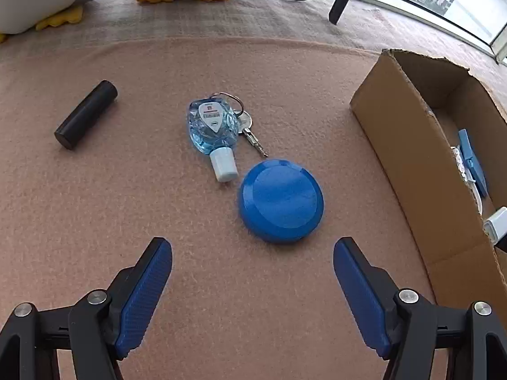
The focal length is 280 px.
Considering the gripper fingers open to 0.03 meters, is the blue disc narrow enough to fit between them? No
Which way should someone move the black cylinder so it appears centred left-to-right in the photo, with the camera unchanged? right
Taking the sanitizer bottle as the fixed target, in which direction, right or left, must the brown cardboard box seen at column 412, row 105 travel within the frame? left
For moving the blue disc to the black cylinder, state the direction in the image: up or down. up
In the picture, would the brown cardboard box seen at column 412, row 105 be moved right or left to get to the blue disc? left
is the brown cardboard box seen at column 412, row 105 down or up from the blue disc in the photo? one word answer up
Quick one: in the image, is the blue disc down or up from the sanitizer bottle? down
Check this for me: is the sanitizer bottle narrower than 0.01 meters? No
